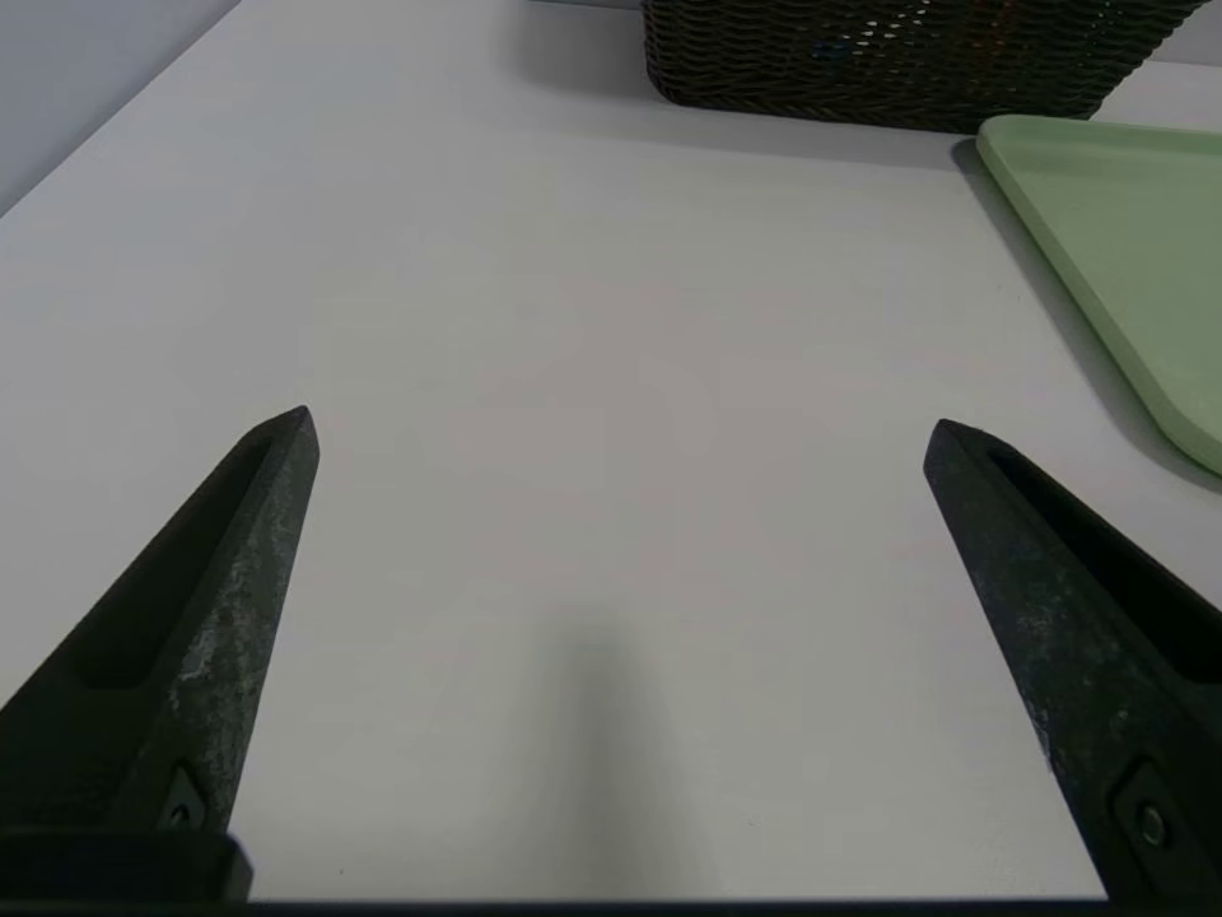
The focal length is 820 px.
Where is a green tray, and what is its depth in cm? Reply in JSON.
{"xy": [1199, 227], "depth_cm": 37.6}
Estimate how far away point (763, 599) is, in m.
0.215
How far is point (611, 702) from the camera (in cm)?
19.2
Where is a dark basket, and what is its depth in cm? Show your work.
Pixel: (933, 65)
Edges: (648, 66), (1137, 66)
Apparent span = 1137 − 648 = 489 px
True span ≈ 23.8 cm
Depth = focal length × true span ÷ apparent span = 820 × 23.8 ÷ 489 = 39.9 cm
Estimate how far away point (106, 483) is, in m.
0.231
